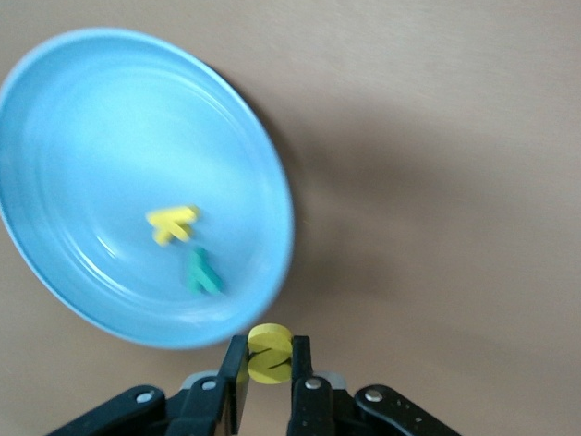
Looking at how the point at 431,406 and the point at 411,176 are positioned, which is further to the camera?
the point at 431,406

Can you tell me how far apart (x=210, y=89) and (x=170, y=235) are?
98 millimetres

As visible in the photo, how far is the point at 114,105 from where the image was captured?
0.213 meters

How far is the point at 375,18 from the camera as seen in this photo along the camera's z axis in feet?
0.585

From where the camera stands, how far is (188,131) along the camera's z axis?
0.211 m

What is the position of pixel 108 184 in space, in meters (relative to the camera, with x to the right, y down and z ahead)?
(-0.119, -0.022, 0.233)

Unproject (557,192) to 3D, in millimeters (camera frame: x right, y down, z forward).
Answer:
(143, -14, 190)

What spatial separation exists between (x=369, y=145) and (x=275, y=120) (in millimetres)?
55

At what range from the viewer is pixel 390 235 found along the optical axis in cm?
21.5

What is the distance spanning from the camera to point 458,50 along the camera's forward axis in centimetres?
17.6

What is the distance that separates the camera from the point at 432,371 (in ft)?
0.796

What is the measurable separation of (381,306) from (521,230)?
0.306 ft

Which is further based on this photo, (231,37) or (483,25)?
(231,37)

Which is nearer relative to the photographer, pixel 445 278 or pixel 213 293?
pixel 445 278

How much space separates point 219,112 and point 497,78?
0.475 ft

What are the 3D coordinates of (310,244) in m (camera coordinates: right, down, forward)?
(0.013, 0.017, 0.227)

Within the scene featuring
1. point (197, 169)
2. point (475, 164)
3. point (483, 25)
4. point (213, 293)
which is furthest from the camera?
point (213, 293)

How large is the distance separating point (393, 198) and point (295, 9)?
114 millimetres

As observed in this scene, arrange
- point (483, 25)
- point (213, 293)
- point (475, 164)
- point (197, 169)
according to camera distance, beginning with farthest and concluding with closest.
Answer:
point (213, 293), point (197, 169), point (475, 164), point (483, 25)

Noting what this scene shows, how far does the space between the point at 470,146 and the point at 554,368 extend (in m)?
0.156

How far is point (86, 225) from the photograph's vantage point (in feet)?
0.808

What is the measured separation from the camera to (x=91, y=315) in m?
0.253

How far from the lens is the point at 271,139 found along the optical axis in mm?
208
